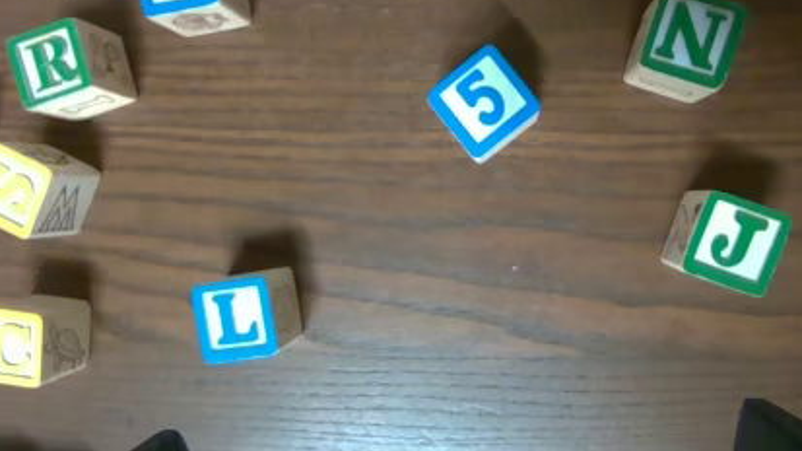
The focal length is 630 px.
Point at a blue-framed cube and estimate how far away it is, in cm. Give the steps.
Pixel: (482, 100)
Edge pixels: (456, 68), (512, 138)
Apparent size = sqrt((512 - 456)**2 + (138 - 68)**2) = 90 px
Real size ~ 3.1 cm
Distance = focal length * real size / apparent size = 630 * 3.1 / 90 = 21.7 cm
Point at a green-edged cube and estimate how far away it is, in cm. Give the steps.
Pixel: (729, 234)
Edge pixels: (713, 282), (740, 199)
Apparent size = sqrt((740 - 713)**2 + (282 - 199)**2) = 87 px
Real size ~ 3.0 cm
Distance = focal length * real size / apparent size = 630 * 3.0 / 87 = 21.7 cm
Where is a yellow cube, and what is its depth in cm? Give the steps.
Pixel: (33, 185)
Edge pixels: (15, 233), (49, 149)
Apparent size = sqrt((49 - 15)**2 + (233 - 149)**2) = 91 px
Real size ~ 3.7 cm
Distance = focal length * real size / apparent size = 630 * 3.7 / 91 = 25.6 cm
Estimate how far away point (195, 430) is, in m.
0.274
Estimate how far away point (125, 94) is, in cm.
25.7
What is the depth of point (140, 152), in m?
0.268
